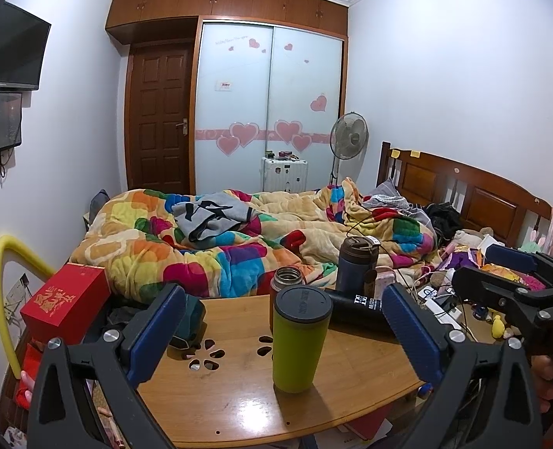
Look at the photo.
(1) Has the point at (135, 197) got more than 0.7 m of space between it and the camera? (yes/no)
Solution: yes
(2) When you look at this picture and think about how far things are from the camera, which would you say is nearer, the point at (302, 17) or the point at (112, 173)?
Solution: The nearer one is the point at (302, 17).
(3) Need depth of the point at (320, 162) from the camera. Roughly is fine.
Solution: That's 2.5 m.
